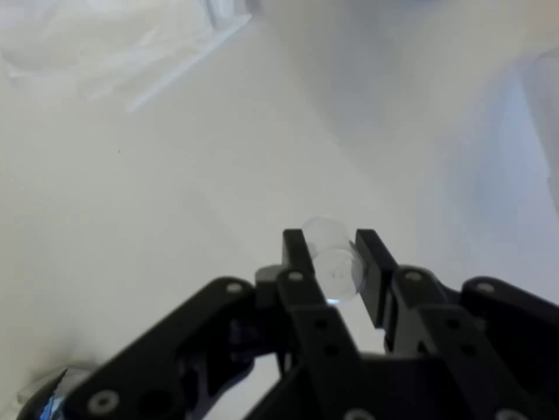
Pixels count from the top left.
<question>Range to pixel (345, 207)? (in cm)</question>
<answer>Estimated at 27.1 cm.</answer>
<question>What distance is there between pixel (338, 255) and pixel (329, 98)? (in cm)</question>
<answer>They're about 12.4 cm apart.</answer>
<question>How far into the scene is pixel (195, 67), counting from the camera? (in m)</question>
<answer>Estimated at 0.243 m.</answer>
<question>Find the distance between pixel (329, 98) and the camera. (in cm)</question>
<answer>25.1 cm from the camera.</answer>
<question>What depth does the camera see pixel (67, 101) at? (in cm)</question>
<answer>It's about 24.6 cm away.</answer>
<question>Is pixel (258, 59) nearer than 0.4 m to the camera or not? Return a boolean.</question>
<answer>True</answer>
